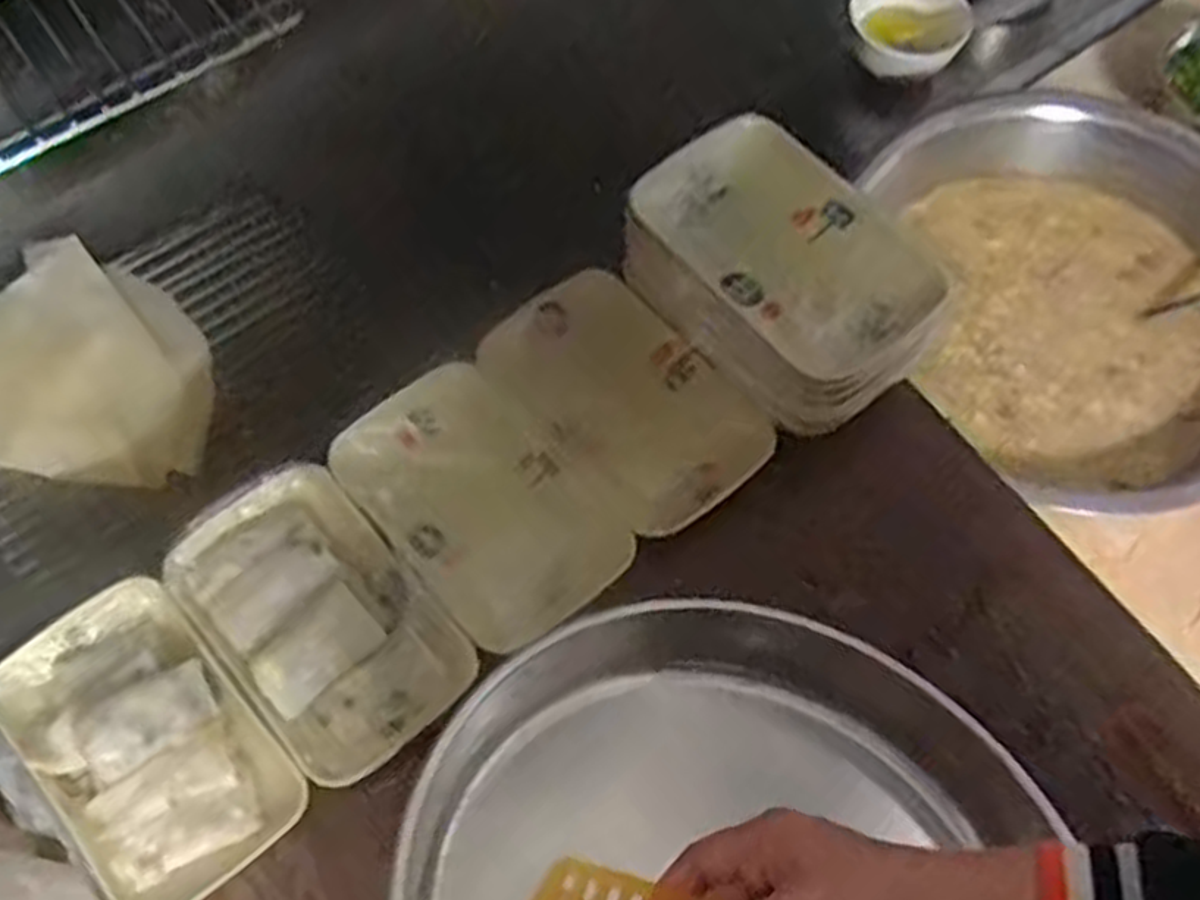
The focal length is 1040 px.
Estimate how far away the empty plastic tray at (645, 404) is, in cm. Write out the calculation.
Opposite edges: (535, 297), (727, 499)
Physical span ~ 18.3 cm
Span in the image = sqrt((727 - 535)**2 + (499 - 297)**2) = 279 px
Depth = focal length * physical span / span in the image = 1040 * 18.3 / 279 = 68.2 cm
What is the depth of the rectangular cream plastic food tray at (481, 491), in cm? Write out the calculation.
Opposite edges: (392, 395), (577, 612)
Physical span ~ 18.1 cm
Span in the image = sqrt((577 - 392)**2 + (612 - 395)**2) = 285 px
Depth = focal length * physical span / span in the image = 1040 * 18.1 / 285 = 66.0 cm
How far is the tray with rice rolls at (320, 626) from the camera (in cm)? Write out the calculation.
Opposite edges: (219, 500), (411, 742)
Physical span ~ 18.4 cm
Span in the image = sqrt((411 - 219)**2 + (742 - 500)**2) = 309 px
Depth = focal length * physical span / span in the image = 1040 * 18.4 / 309 = 61.9 cm
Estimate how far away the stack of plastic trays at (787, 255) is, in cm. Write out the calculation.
Opposite edges: (664, 159), (904, 378)
Physical span ~ 20.7 cm
Span in the image = sqrt((904 - 664)**2 + (378 - 159)**2) = 325 px
Depth = focal length * physical span / span in the image = 1040 * 20.7 / 325 = 66.2 cm
